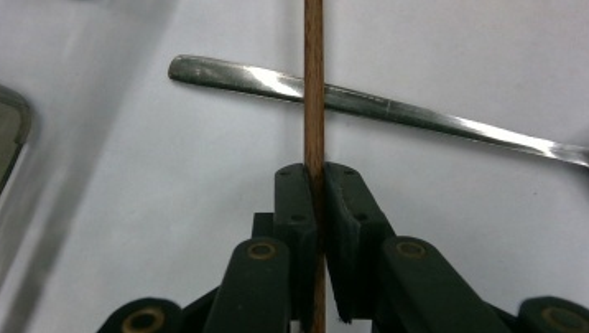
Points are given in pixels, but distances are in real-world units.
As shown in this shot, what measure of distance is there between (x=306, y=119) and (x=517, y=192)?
2.78 inches

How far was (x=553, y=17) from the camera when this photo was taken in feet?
0.390

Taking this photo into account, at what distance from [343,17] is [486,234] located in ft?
0.274

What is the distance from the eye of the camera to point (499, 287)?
11.2cm

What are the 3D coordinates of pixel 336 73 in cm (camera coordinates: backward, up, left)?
(-11.7, 3.0, -1.4)

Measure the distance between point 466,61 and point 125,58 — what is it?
0.112 metres

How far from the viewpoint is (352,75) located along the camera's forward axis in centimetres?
11.7

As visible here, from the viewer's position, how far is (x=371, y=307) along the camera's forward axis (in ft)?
0.240

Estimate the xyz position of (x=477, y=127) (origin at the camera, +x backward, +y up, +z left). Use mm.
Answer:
(-116, 12, -59)

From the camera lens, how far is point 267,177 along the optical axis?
0.374 feet

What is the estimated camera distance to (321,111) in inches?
4.50

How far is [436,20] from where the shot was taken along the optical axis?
11.8 centimetres

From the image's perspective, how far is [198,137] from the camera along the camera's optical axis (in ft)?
0.377

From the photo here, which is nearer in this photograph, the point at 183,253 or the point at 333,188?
the point at 333,188

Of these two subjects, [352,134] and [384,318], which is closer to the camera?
[384,318]

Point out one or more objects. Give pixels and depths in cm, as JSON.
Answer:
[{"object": "spoon", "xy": [395, 111], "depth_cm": 11.5}, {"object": "wooden chopstick", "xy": [313, 70], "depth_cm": 11.4}]
